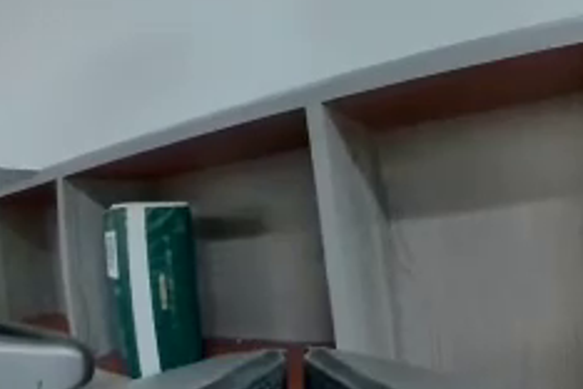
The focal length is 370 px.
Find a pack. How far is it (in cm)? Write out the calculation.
Position in the image: (155, 285)
Edge pixels: (113, 292), (198, 281)
Span in the image = √((198 − 113)² + (292 − 281)²) = 86 px
Actual span ≈ 7.9 cm
Depth = focal length × actual span ÷ span in the image = 370 × 7.9 ÷ 86 = 34.0 cm
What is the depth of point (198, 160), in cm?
39.3
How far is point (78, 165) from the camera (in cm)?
35.7
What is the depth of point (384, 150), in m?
0.346
